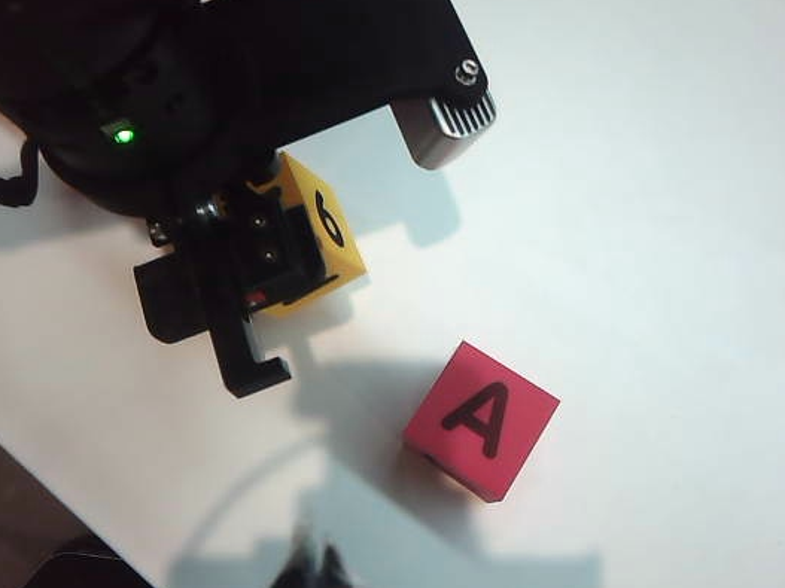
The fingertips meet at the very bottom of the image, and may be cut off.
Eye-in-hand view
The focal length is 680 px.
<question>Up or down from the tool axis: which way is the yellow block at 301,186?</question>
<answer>Down.</answer>
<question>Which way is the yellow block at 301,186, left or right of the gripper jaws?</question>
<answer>Left.</answer>
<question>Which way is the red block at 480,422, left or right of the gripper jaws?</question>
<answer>Right.</answer>
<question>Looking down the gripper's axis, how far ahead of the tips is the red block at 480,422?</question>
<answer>6.4 inches.</answer>
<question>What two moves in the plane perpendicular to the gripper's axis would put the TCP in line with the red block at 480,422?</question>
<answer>Right 1.9 inches; down 4.7 inches.</answer>
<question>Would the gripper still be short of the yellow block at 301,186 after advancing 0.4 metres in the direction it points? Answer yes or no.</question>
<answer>No.</answer>
